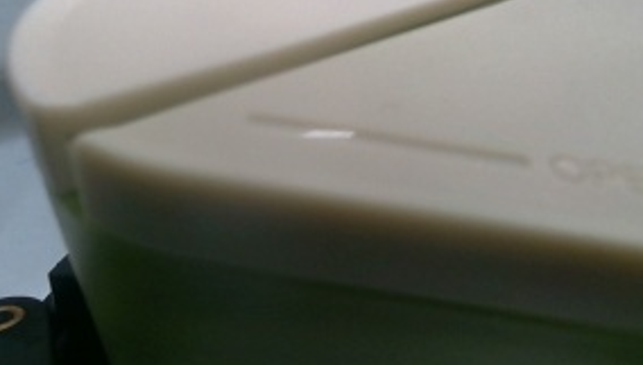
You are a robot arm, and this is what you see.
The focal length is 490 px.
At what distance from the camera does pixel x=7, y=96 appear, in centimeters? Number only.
21.1
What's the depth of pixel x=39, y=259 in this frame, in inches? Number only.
6.2
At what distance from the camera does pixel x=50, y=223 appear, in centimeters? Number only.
16.9
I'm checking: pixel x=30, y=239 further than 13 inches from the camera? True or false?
false
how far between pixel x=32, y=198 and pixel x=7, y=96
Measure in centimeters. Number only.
6.7
